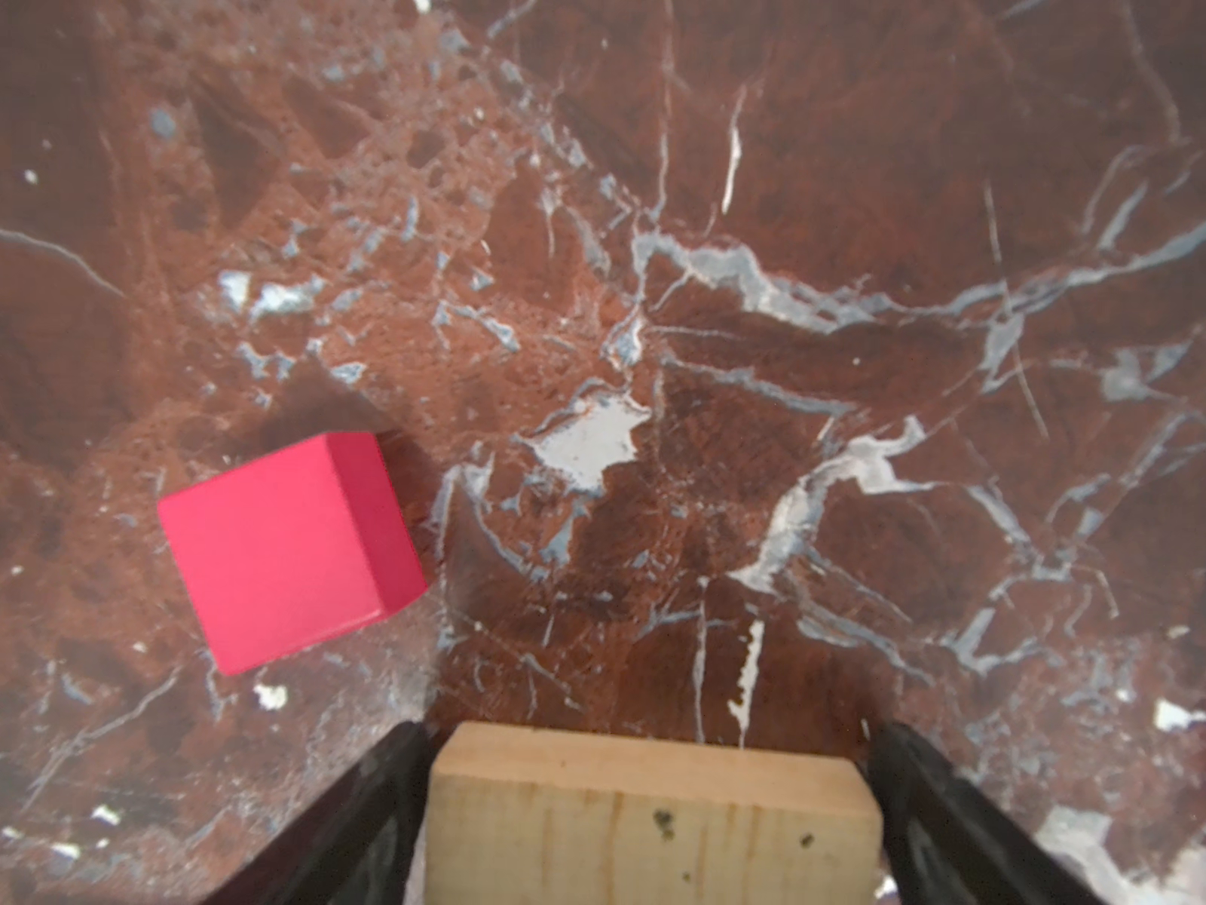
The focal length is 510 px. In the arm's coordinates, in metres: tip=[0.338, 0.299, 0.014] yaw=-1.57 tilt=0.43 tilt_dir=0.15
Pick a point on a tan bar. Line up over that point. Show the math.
Tan bar: at (653, 816)
Spot straight below the gripper: (639, 747)
Offset right in the image ≈ 0.003 m
Offset up in the image ≈ -0.004 m
Image right, in the arm's axes = (cos(yaw), sin(yaw)) = (cos(-1.57), sin(-1.57)) = (0.001, -1.000)
Image up, in the arm's axes = (-sin(yaw), cos(yaw)) = (1.000, 0.001)
Move = offset right × image right + offset up × image up = 0.003 × (0.001, -1.000) + (-0.004) × (1.000, 0.001) = (-0.004, -0.003) m
Goal = tip + move = (0.338, 0.299) + (-0.004, -0.003) = (0.334, 0.296) m
Length of the move = √((-0.004)² + (-0.003)²) = 0.005 m
Already lined up (within 0.02 m)? 0.005 < 0.02, so yes
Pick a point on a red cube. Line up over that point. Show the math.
Red cube: at (292, 548)
Spot straight below the gripper: (639, 747)
Offset right in the image ≈ -0.056 m
Offset up in the image ≈ 0.037 m
Image right, in the arm's axes = (cos(yaw), sin(yaw)) = (cos(-1.57), sin(-1.57)) = (0.001, -1.000)
Image up, in the arm's axes = (-sin(yaw), cos(yaw)) = (1.000, 0.001)
Move = offset right × image right + offset up × image up = -0.056 × (0.001, -1.000) + 0.037 × (1.000, 0.001) = (0.037, 0.056) m
Goal = tip + move = (0.338, 0.299) + (0.037, 0.056) = (0.375, 0.355) m
Length of the move = √(0.037² + 0.056²) = 0.067 m
Already lined up (within 0.02 m)? 0.067 ≥ 0.02, so no
